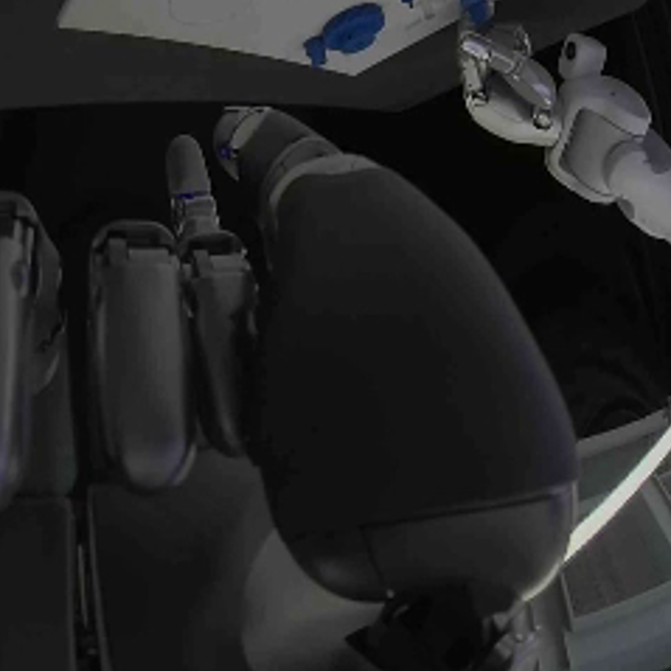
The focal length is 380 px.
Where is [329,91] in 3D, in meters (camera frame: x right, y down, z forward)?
(-0.003, -0.285, 0.503)

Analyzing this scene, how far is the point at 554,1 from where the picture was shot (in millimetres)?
395

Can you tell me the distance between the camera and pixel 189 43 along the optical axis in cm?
23.7

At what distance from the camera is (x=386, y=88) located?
0.60 metres

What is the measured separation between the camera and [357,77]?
484 mm

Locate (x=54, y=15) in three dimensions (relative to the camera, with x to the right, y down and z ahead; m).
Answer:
(-0.161, -0.139, 0.141)

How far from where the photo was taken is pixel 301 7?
0.787 ft

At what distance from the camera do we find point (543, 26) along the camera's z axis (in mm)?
500

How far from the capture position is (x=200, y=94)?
0.34 metres

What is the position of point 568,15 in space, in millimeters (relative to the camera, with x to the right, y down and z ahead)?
(416, -395, 476)

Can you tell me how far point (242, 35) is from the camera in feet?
0.82

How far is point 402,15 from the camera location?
31.1cm
